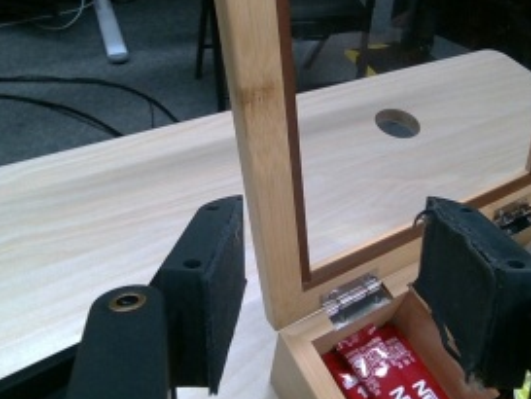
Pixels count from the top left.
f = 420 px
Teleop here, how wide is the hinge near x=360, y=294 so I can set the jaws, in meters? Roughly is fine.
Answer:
Around 0.02 meters across.
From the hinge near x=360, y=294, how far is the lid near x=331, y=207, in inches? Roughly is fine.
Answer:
Around 2 inches.
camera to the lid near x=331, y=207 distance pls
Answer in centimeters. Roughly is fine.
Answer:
It's 21 centimeters away.
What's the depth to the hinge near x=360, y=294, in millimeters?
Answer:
I'd say 231 millimeters.
